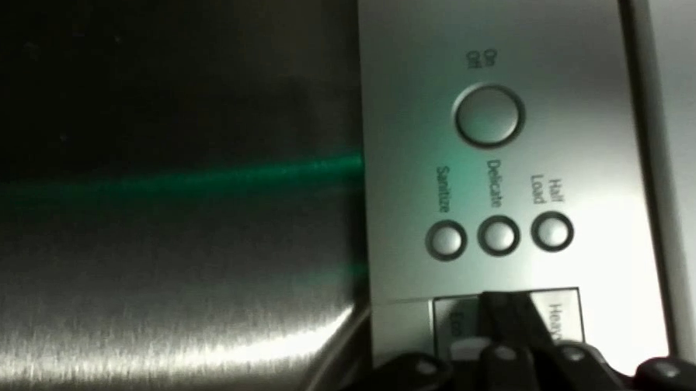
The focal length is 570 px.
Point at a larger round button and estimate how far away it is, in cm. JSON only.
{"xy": [490, 115], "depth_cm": 18.9}
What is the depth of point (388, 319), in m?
0.183
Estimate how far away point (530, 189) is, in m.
0.183
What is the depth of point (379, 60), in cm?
19.9
